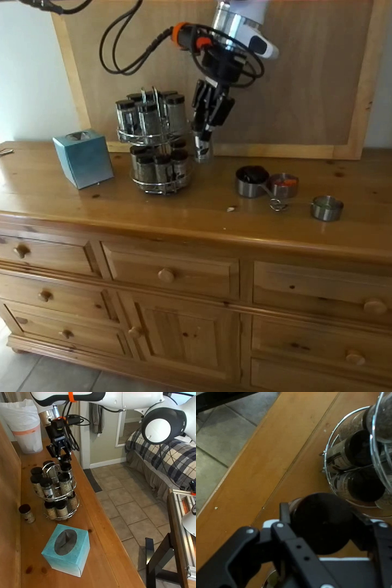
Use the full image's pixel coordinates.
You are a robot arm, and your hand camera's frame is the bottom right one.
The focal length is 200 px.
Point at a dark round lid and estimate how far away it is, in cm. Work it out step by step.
Position in the image: (324, 528)
Edge pixels: (301, 497), (347, 542)
Size in the image = √((347 - 301)² + (542 - 497)²) = 64 px
Physical size ≈ 4.3 cm
Distance from the camera = focal length · physical size / size in the image = 200 · 4.3 / 64 = 13.4 cm
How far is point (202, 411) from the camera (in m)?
1.08
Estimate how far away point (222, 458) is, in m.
1.18
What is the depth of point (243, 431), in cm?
119.6
